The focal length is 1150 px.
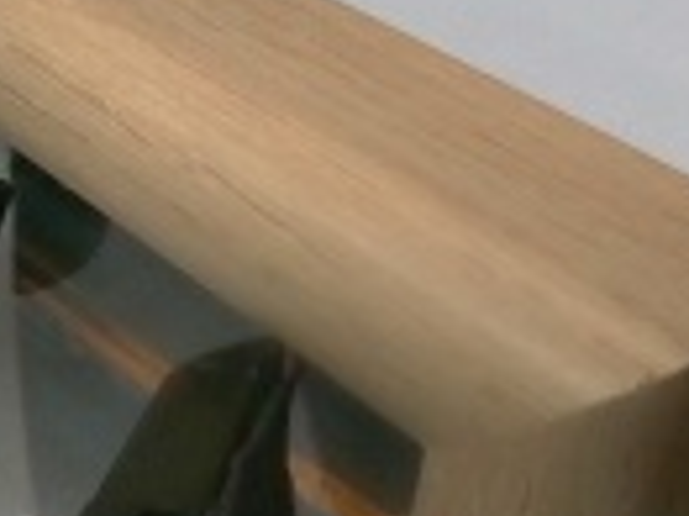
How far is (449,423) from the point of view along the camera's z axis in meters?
0.069

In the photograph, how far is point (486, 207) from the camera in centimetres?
7.6

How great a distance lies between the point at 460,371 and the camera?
0.223ft

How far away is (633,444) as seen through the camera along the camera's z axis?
0.213ft

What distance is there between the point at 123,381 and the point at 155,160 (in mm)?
38

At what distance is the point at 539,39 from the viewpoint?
30.1 centimetres

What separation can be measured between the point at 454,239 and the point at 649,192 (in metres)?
0.016

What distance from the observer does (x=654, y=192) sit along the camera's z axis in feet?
0.263

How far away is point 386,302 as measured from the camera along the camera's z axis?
0.072 metres

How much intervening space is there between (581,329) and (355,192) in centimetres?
1.9

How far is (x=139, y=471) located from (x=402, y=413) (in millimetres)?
17

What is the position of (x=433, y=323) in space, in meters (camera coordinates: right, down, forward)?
(0.006, 0.004, 0.070)

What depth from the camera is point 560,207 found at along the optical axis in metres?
0.077

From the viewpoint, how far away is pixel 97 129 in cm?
9.2

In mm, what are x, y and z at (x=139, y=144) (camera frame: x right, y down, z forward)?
(-15, -8, 88)

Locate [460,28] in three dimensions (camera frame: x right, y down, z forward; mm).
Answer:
(31, -60, 309)

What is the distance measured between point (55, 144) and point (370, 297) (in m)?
0.036
